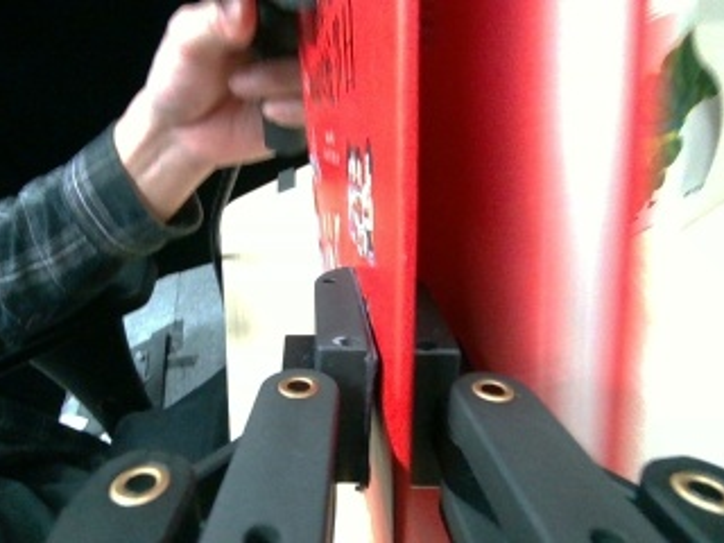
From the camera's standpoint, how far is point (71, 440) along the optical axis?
421mm

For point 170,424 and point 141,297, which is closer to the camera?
point 170,424

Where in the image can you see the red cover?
[503,170]

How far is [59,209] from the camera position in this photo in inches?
12.35

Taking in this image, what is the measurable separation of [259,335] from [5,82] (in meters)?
1.073

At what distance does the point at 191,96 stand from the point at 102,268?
0.155 metres

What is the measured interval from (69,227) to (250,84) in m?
0.172

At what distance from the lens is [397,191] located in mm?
64

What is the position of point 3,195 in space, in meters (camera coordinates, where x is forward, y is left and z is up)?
(1.122, 0.879, 0.186)

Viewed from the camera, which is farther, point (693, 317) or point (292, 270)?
point (292, 270)

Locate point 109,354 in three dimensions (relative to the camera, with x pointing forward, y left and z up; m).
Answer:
(0.475, 0.255, -0.084)

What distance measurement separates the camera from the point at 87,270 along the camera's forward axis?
13.09 inches

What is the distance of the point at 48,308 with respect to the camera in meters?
0.357

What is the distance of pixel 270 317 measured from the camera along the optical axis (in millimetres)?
383

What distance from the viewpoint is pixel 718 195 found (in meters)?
0.322

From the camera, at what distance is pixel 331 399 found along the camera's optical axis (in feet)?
0.215

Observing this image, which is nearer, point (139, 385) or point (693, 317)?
point (693, 317)

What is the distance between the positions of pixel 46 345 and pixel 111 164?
235 millimetres
